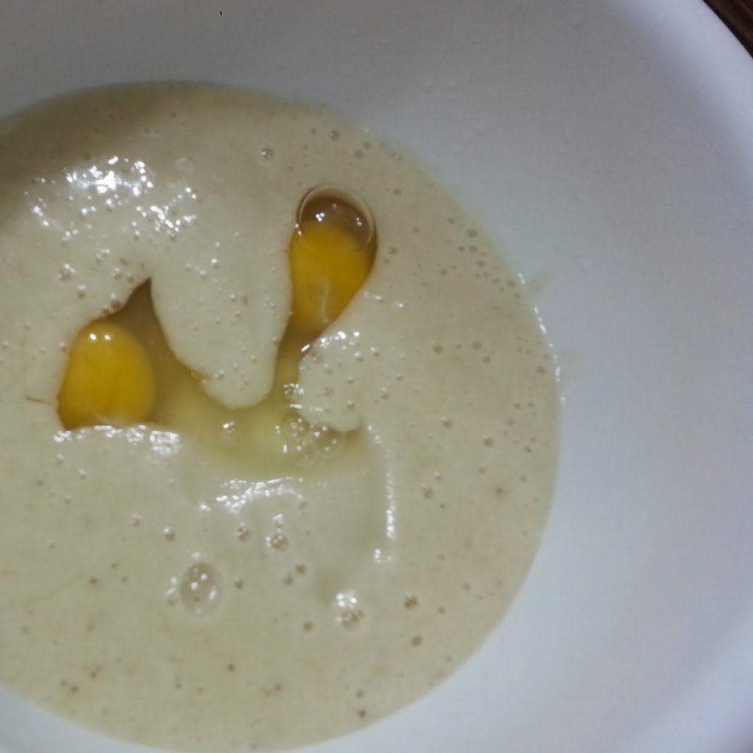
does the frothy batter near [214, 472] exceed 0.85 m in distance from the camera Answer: no
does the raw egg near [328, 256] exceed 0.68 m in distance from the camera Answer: no
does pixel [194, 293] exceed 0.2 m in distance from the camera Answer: yes
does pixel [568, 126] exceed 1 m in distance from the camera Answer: no
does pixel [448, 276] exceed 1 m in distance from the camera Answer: no
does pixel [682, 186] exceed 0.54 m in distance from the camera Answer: no
